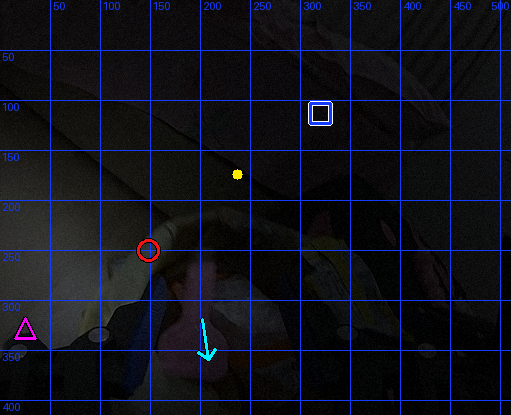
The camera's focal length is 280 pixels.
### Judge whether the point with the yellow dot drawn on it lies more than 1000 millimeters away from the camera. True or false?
False

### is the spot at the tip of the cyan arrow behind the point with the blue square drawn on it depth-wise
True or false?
False

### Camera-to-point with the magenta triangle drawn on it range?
Around 420 millimeters

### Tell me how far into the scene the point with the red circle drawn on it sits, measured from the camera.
Around 167 millimeters

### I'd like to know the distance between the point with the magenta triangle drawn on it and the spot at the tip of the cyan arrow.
Around 554 millimeters

